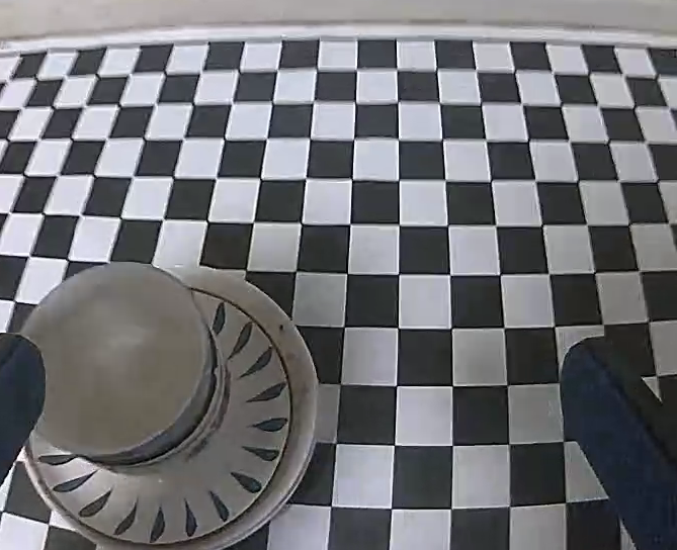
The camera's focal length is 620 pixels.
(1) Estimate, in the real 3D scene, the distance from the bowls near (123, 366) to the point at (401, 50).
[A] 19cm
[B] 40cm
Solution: B
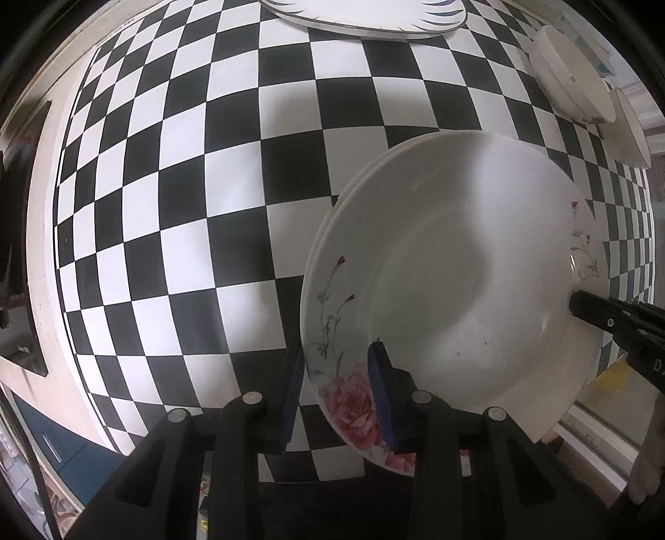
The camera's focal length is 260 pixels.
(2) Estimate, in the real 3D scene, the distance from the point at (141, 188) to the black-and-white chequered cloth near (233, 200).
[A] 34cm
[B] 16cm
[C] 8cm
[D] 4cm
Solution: C
